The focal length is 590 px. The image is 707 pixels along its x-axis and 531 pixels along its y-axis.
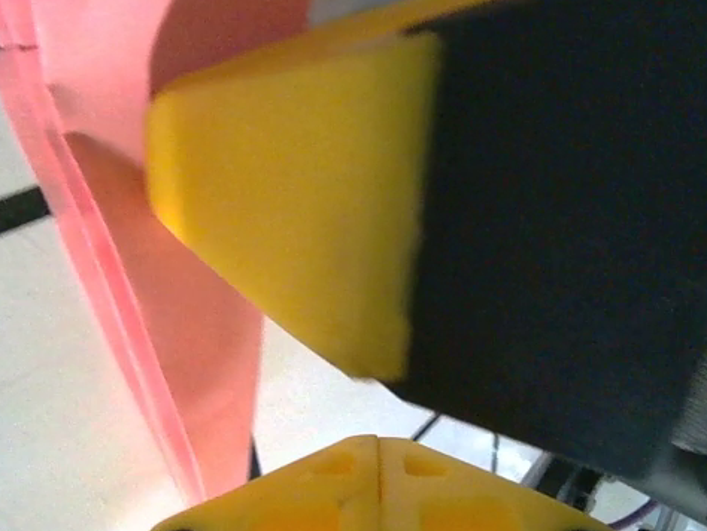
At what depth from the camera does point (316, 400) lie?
120mm

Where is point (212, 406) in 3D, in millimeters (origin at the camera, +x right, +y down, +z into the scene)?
(-23, 23, 97)

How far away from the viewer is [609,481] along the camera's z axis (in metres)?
0.323

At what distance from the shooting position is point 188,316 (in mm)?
87

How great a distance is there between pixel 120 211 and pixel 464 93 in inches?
1.83

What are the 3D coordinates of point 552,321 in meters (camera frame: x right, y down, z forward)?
(0.019, 0.005, 0.055)

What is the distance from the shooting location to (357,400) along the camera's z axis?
5.19 inches

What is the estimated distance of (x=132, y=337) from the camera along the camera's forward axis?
0.081 m

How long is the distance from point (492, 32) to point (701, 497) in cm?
34.2

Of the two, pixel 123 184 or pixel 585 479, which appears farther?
pixel 585 479

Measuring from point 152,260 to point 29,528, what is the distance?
3.9cm

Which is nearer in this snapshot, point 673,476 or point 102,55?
point 102,55

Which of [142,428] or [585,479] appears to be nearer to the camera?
[142,428]

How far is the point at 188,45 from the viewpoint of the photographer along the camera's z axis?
0.240ft

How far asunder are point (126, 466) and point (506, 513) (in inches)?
2.17

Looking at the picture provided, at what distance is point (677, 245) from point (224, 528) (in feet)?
0.181

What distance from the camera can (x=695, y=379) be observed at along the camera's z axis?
5.8 cm

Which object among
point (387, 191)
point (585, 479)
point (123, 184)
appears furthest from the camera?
point (585, 479)

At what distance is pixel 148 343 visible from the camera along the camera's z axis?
8.3cm

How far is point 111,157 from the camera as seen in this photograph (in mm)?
70

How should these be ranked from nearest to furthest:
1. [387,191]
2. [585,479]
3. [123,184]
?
[387,191], [123,184], [585,479]

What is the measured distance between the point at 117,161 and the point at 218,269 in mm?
19

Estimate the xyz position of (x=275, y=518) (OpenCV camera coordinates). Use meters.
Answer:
(-0.010, 0.031, 0.073)
